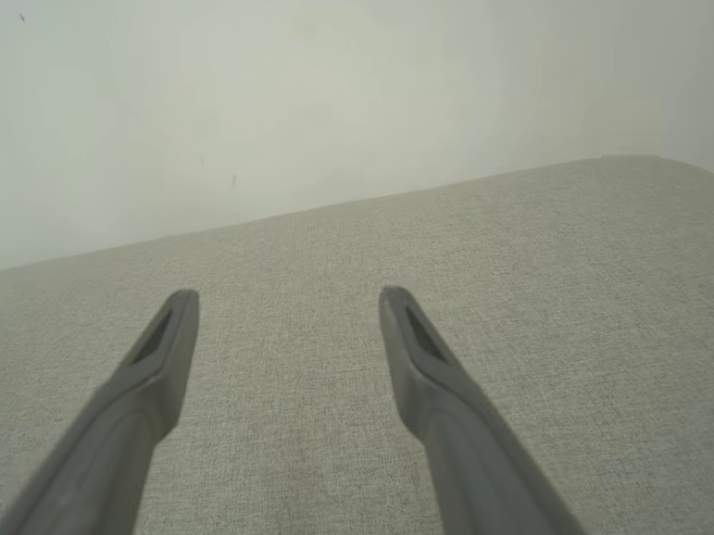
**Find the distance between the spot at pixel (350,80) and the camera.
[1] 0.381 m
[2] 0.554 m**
[2]

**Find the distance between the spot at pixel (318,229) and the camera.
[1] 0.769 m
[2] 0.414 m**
[2]

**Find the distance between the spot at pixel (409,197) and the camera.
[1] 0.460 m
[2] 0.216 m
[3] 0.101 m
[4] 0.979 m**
[1]

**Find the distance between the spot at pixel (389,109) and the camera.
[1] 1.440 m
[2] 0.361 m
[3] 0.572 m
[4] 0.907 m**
[3]

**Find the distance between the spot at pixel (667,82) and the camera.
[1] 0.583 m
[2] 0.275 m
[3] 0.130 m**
[1]

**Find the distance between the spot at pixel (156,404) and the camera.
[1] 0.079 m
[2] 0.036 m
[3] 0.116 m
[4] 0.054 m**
[1]

